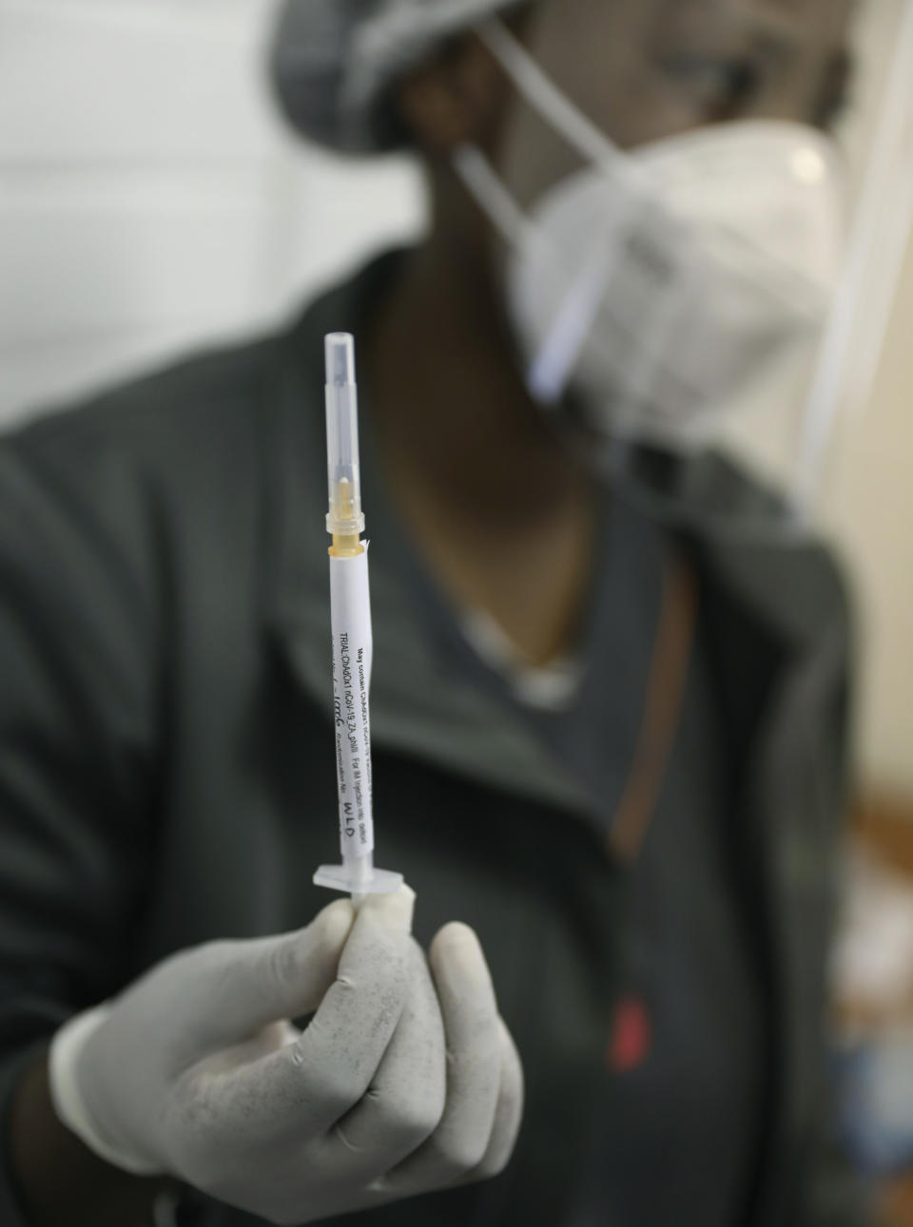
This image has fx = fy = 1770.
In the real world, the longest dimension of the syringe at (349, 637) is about 12.9 cm.
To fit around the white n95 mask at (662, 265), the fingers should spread 12.9 cm.
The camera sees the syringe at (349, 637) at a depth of 40.5 cm.
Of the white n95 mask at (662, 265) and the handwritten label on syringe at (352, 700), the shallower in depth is the handwritten label on syringe.
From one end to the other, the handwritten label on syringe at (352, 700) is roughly 6.9 cm.
